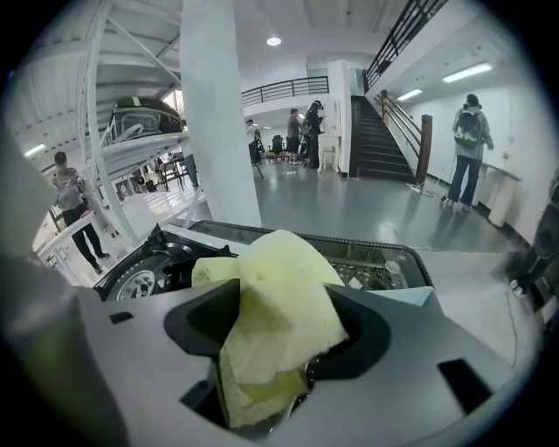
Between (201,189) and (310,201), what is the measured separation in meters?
1.249

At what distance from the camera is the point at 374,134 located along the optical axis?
236.0 cm

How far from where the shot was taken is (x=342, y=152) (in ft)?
6.805

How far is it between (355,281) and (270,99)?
20.532ft

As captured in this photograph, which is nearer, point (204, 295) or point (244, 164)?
point (204, 295)

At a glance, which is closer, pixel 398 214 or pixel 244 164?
pixel 244 164

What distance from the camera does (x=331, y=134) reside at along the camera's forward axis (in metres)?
2.238

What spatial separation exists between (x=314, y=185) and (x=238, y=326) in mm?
2151

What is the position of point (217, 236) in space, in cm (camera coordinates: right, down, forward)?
(-17.1, 5.1, 35.6)

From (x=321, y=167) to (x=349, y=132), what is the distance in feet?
3.174

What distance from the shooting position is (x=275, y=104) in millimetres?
4187

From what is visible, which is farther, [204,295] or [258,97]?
[258,97]

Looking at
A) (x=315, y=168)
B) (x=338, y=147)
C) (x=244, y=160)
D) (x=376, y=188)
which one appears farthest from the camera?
(x=315, y=168)

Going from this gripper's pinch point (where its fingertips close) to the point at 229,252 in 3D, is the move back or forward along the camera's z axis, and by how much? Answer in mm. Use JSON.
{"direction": "forward", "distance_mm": 34}

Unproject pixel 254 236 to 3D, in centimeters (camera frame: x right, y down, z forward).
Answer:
(-5.7, 4.5, 32.9)

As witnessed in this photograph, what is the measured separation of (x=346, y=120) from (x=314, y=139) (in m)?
1.024

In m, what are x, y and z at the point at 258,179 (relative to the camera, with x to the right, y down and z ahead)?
(-0.363, -0.792, 2.590)

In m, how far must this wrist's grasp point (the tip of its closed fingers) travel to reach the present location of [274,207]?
1.487

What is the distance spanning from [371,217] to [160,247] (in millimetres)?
1541

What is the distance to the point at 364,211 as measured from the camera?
128.3cm

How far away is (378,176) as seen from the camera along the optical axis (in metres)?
2.008

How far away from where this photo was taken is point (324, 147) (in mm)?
2456

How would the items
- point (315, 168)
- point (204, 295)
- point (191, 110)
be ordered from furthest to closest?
point (315, 168), point (191, 110), point (204, 295)

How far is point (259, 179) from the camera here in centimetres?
258.7

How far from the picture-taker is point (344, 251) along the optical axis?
0.256 m

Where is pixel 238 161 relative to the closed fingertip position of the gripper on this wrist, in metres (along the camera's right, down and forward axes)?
(-0.212, -0.384, 0.601)

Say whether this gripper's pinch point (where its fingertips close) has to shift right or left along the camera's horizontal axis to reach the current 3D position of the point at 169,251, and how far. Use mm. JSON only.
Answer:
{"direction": "left", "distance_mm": 157}
